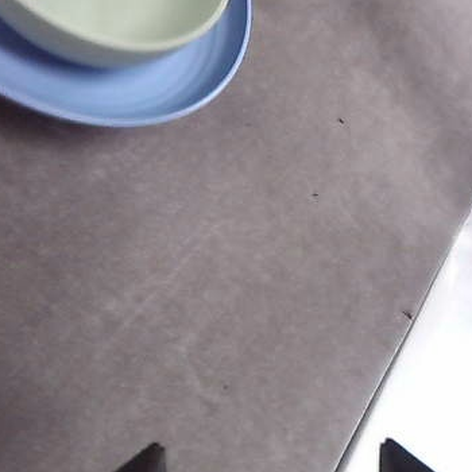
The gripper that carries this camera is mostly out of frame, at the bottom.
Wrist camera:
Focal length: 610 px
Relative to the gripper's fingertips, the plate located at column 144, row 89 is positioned 3 in to the left, 3 in up and 12 in forward.
